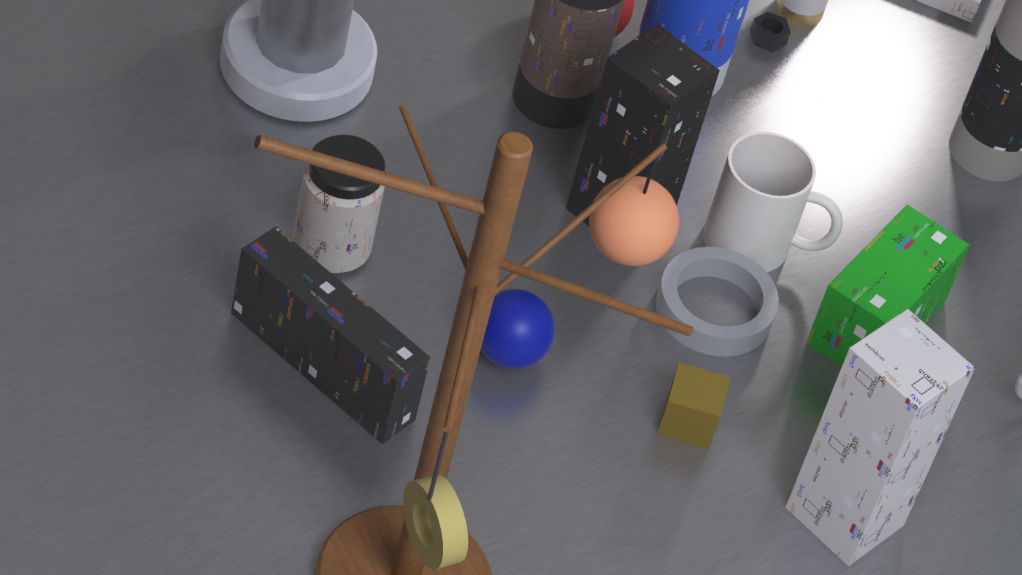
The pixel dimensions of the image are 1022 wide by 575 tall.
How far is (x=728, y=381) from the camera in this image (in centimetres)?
258.4

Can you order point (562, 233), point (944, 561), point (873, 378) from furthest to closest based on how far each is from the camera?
point (944, 561) > point (873, 378) > point (562, 233)

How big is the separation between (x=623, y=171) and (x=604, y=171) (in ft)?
0.074

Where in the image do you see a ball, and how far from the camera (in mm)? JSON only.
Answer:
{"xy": [517, 329], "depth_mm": 2563}

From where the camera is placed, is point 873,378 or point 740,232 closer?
point 873,378

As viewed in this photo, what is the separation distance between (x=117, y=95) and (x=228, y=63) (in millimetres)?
102

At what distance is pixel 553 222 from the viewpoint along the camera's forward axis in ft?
8.948

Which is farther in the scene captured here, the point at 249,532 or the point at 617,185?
the point at 249,532

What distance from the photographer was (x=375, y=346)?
249.1 cm

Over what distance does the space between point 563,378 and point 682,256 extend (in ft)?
0.549

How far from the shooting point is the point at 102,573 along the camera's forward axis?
7.900 ft

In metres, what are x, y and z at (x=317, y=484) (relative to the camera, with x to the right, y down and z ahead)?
(-0.155, 0.157, 2.499)

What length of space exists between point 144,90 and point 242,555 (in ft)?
1.645

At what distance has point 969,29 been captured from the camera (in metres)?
2.982

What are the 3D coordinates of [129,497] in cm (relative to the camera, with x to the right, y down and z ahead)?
(-30.0, 16.5, 245.9)

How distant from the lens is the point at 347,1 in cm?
270.0

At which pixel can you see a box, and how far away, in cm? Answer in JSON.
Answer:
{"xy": [878, 435], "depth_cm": 243.1}

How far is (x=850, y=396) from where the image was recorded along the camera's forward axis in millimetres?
2435

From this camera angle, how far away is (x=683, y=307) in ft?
8.715
